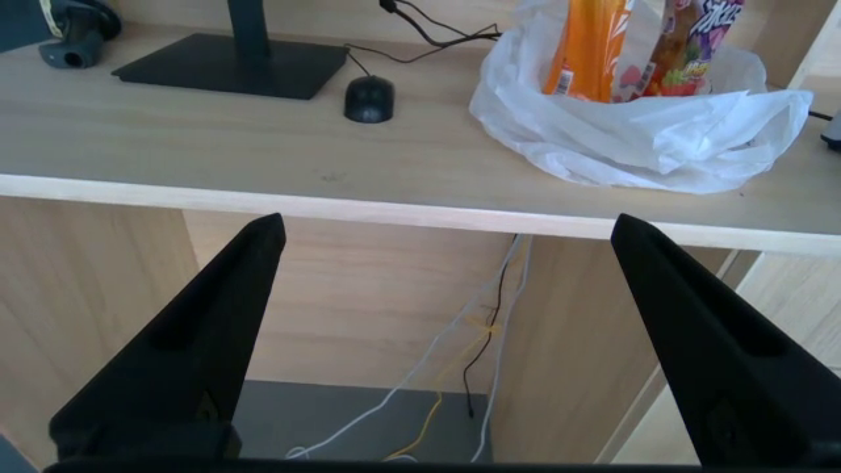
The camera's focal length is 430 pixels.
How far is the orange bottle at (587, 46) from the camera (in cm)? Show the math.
True size ≈ 5.7 cm
Endpoints: (561, 40), (619, 54)
Size in the image = √((619 - 561)² + (54 - 40)²) = 60 px
Depth = focal length · true size / size in the image = 430 · 5.7 / 60 = 40.9 cm
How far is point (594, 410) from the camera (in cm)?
58.9
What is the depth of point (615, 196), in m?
0.346
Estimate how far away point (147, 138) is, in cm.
37.1
